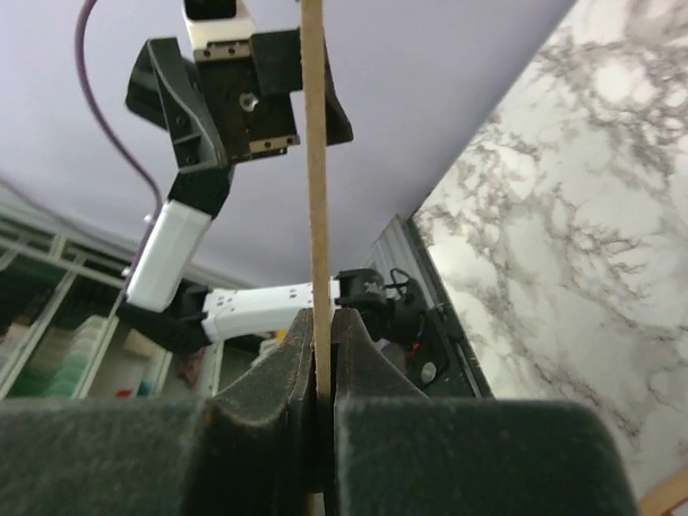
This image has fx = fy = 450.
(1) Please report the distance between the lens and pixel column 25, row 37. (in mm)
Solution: 663 mm
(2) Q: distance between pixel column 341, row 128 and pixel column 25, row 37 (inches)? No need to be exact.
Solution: 25 in
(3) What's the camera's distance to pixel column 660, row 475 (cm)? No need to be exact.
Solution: 34 cm
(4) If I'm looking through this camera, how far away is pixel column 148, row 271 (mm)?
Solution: 550 mm
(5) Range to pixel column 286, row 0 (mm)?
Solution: 677 mm
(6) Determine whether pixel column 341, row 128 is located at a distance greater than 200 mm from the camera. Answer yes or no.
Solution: yes
